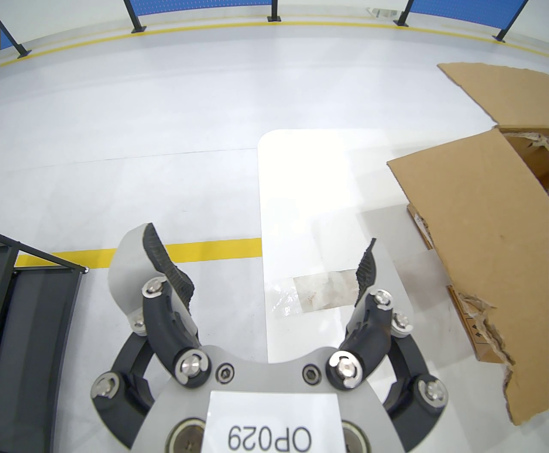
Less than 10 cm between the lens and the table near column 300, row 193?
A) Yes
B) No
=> B)
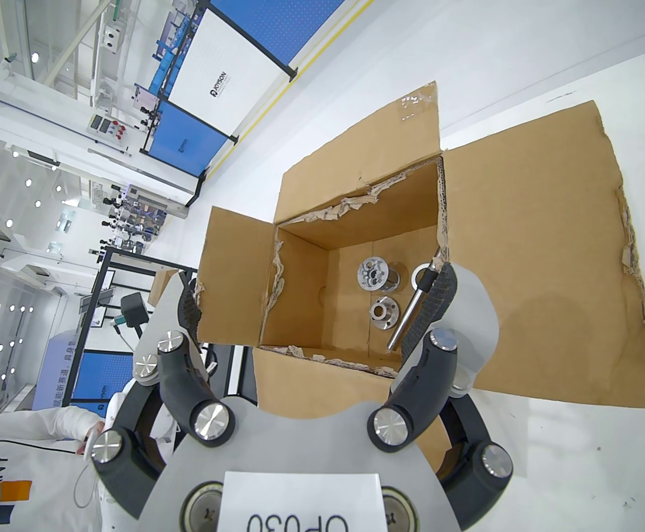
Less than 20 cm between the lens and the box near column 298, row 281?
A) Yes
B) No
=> B)
